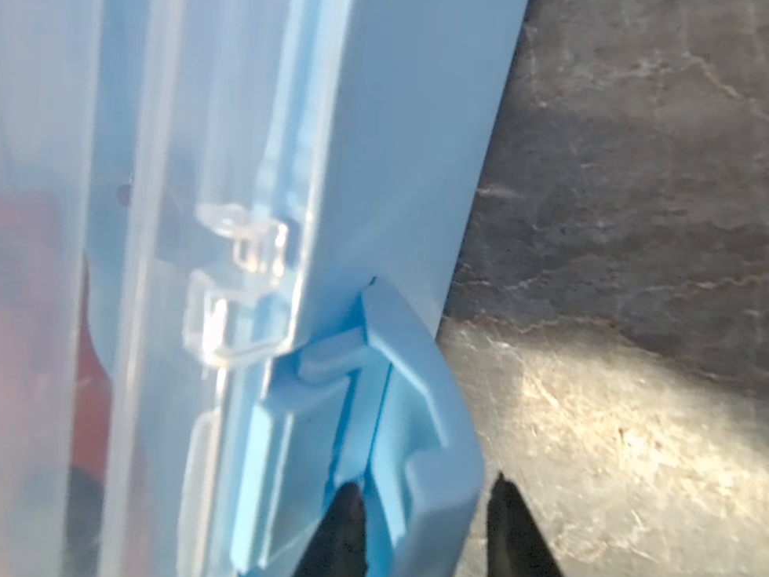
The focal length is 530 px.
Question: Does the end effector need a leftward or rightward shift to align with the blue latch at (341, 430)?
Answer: Left, no doubt.

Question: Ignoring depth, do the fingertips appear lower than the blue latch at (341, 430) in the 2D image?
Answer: Yes.

